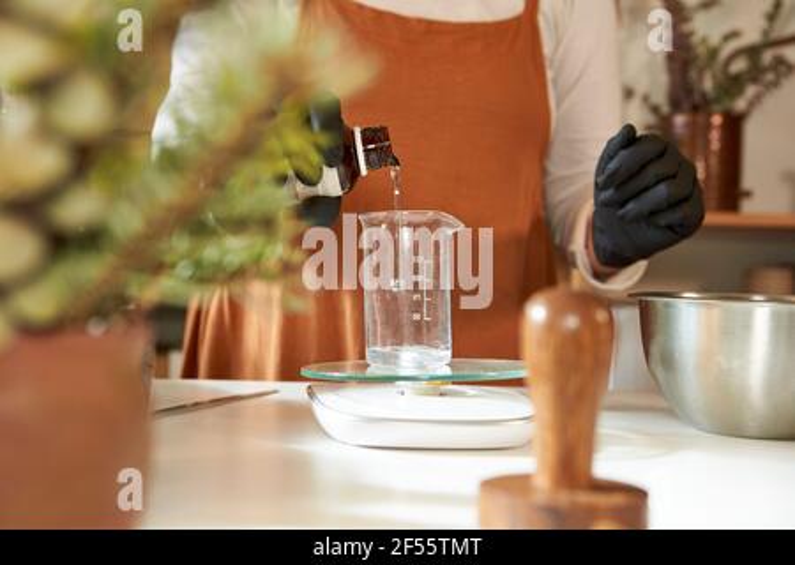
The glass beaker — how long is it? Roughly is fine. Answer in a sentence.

From one end to the other, the glass beaker is roughly 121 mm.

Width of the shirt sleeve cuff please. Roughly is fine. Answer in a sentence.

The shirt sleeve cuff has a width of 82 mm.

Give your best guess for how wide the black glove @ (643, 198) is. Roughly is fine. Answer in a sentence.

The true width of the black glove @ (643, 198) is 95 mm.

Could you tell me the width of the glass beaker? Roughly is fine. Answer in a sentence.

The width across the glass beaker works out to 66 mm.

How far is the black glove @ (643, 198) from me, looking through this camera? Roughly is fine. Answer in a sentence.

The camera sees the black glove @ (643, 198) at a depth of 1263 mm.

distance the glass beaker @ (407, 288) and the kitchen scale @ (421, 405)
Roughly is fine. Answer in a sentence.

The glass beaker @ (407, 288) and the kitchen scale @ (421, 405) sit about 188 mm from each other.

